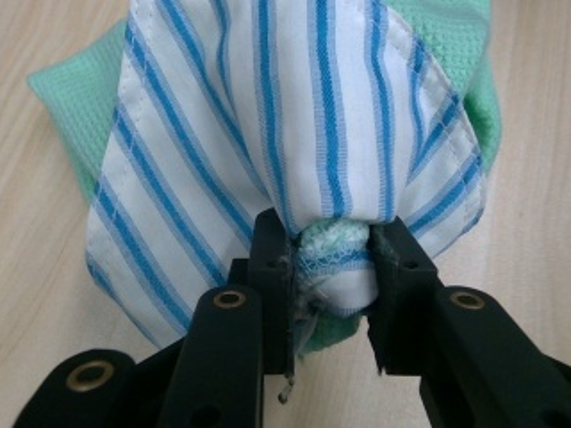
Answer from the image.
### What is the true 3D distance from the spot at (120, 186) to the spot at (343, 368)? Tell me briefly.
About 9.4 cm, straight-line.

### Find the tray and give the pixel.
I can't see the tray here.

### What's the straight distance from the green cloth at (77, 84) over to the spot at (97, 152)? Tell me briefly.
About 3.6 cm.

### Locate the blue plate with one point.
No blue plate in view, so I can't say.

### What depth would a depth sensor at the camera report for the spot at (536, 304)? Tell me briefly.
Roughly 14.0 cm.

